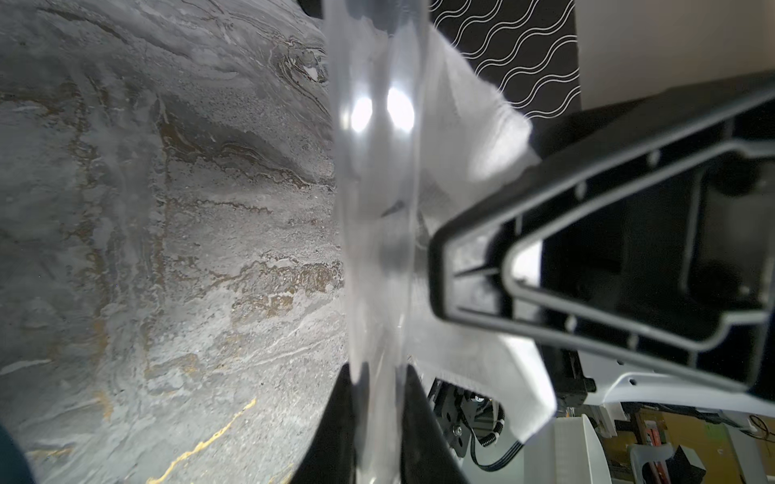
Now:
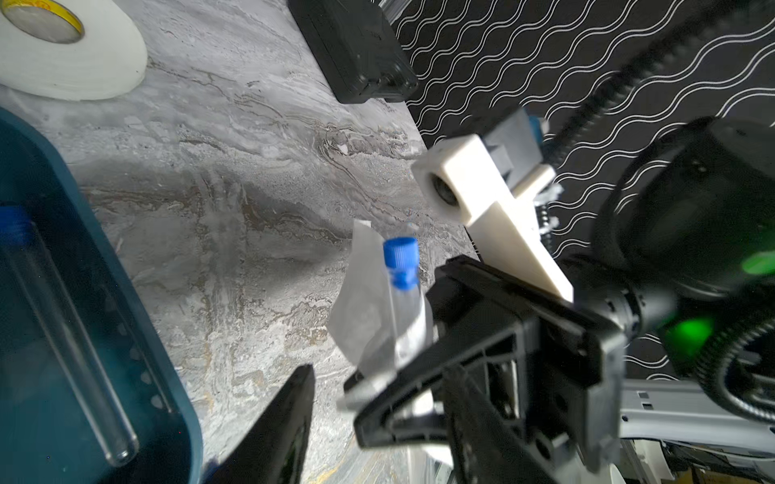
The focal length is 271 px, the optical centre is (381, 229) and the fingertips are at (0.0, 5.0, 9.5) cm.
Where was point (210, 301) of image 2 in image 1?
[103, 259]
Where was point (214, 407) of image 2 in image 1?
[115, 412]
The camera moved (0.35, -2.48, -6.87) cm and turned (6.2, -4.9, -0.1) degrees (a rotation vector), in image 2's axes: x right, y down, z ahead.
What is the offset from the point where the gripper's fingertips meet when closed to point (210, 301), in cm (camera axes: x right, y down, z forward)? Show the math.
Same point in image 1: (103, 259)
Lens distortion: small
Corrected for the turn = (103, 259) rotated by (-6.2, 4.9, 0.1) degrees = (143, 285)
Disparity in x = 143 - 210 = -67 px
Pixels from centre = 143 - 381 = -238 px
Depth = (focal length * move right - pixels from centre * move ahead) / disparity = (271 * 0.35 - (-238) * (-6.87)) / (-67) = (94.85 - 1635.06) / (-67) = -1540.21 / (-67) = 23.0 cm
Right of the camera ≈ -14.5 cm
Down from the camera ≈ 5.8 cm
From the fingertips = (right, down, depth) - fingertips = (-14.5, 5.8, 23.0) - (0.0, 5.0, 9.5) = (-14.5, 0.8, 13.5) cm
Between the fingers? no
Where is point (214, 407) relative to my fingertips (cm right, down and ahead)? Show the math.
Same point in image 1: (115, 412)
Lens distortion: small
Corrected for the turn = (115, 412) rotated by (-6.2, 4.9, 0.1) degrees = (138, 441)
Disparity in x = 138 - 214 = -76 px
Pixels from centre = 138 - 381 = -243 px
Depth = (focal length * move right - pixels from centre * move ahead) / disparity = (271 * 0.35 - (-243) * (-6.87)) / (-76) = (94.85 - 1669.41) / (-76) = -1574.56 / (-76) = 20.7 cm
Right of the camera ≈ -12.7 cm
Down from the camera ≈ 12.7 cm
From the fingertips = (right, down, depth) - fingertips = (-12.7, 12.7, 20.7) - (0.0, 5.0, 9.5) = (-12.7, 7.7, 11.2) cm
Between the fingers? no
